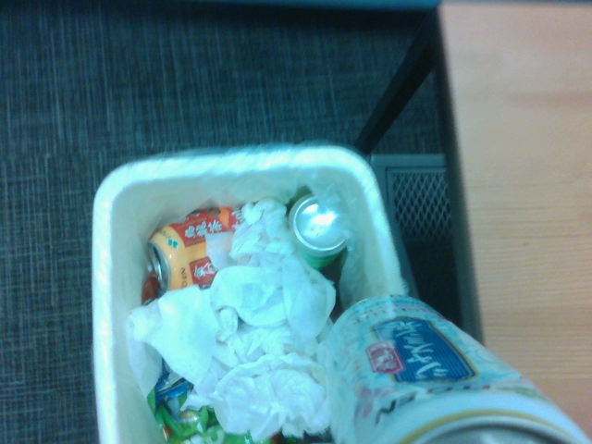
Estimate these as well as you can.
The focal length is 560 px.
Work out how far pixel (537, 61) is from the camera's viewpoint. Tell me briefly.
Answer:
The camera sees pixel (537, 61) at a depth of 36.4 cm.
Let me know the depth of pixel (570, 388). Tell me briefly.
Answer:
The camera sees pixel (570, 388) at a depth of 33.6 cm.
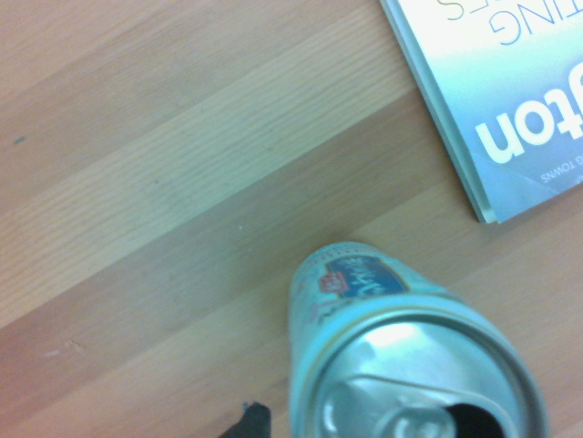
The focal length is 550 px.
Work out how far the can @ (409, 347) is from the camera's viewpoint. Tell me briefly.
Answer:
The camera sees the can @ (409, 347) at a depth of 11.7 cm.
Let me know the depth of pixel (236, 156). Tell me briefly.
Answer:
The camera sees pixel (236, 156) at a depth of 25.7 cm.
